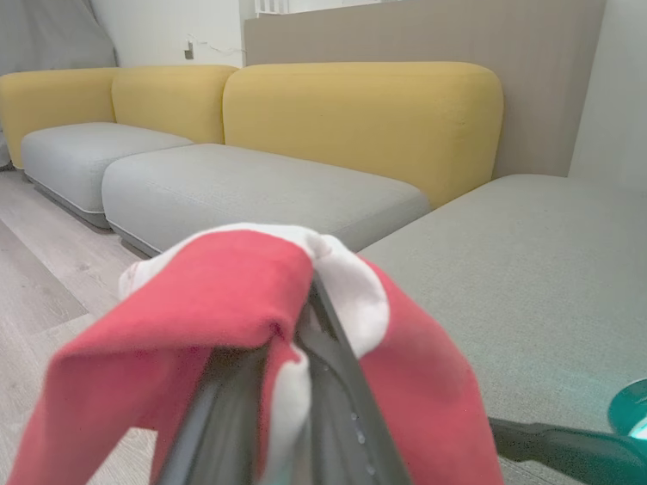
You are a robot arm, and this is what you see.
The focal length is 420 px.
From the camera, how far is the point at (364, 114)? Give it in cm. 139 cm
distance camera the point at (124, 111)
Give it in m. 2.53 m
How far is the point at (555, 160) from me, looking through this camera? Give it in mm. 1336 mm
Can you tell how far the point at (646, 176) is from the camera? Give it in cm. 137 cm
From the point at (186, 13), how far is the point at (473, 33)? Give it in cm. 174 cm
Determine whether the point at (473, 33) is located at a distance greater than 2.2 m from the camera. no
